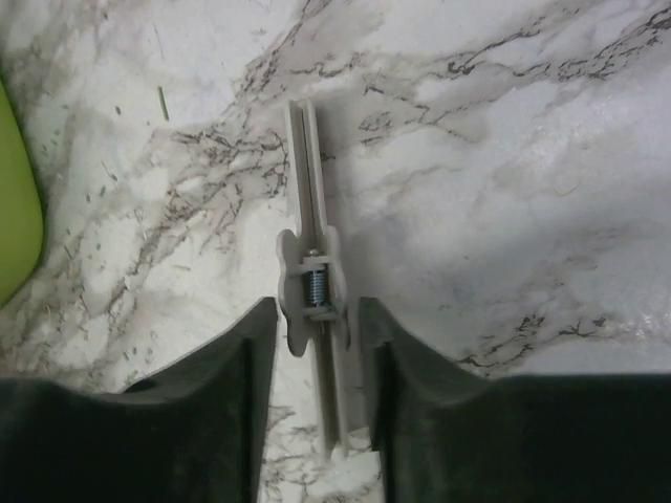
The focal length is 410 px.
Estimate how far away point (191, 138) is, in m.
0.212
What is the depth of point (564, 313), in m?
0.142
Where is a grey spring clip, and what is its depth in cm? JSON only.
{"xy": [312, 292], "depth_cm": 15.5}
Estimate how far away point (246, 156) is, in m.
0.197
